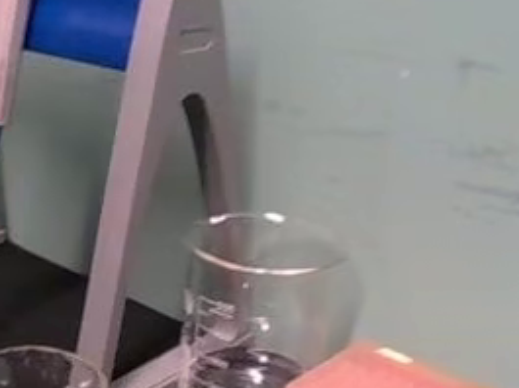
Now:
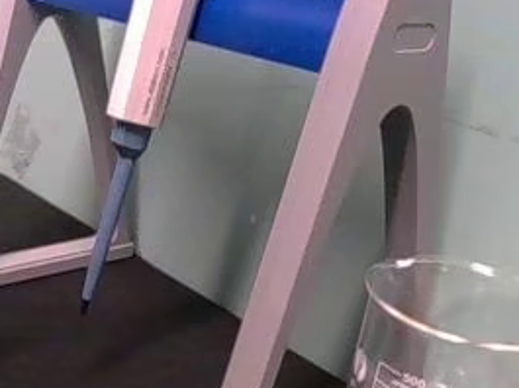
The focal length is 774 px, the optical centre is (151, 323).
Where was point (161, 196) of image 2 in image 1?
[24, 187]
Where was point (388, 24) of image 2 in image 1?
[173, 30]
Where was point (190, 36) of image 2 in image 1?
[25, 47]
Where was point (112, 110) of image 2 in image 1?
out of view
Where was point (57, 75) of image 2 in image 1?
out of view
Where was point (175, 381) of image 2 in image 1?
[48, 341]
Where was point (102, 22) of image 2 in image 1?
out of view
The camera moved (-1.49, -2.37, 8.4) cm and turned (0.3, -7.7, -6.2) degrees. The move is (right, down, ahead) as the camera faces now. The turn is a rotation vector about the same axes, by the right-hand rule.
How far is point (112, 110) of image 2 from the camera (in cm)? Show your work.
Same point in image 1: out of view, so can't triangulate
Depth: about 38.5 cm
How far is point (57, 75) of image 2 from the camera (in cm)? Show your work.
Same point in image 1: out of view, so can't triangulate
Depth: about 69.9 cm
